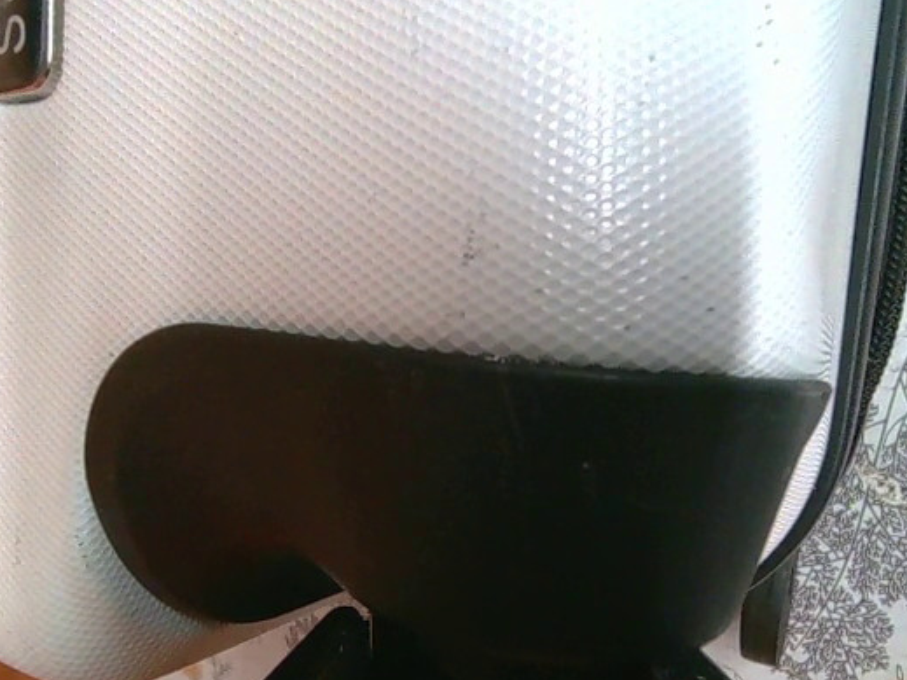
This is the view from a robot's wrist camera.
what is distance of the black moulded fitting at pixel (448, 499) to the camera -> 6.5 cm.
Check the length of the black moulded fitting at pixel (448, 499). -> 8.0 cm.
